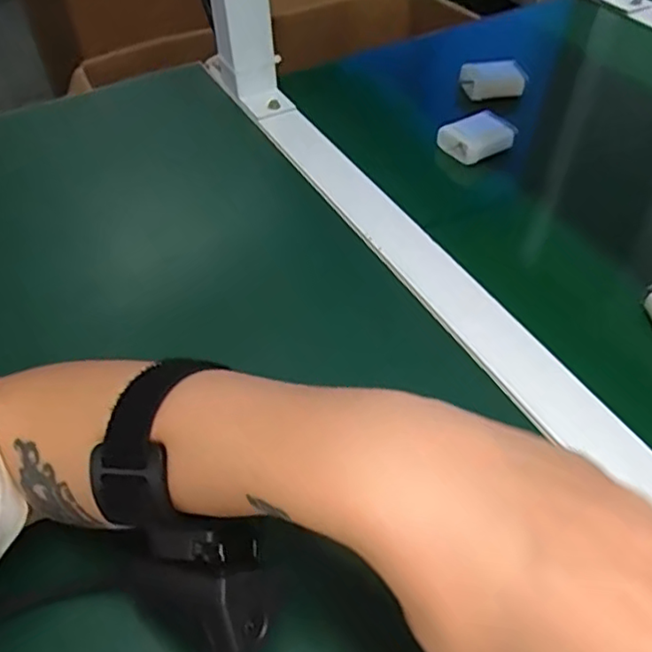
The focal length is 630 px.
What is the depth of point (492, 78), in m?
0.574
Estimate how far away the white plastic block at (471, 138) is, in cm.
52.1
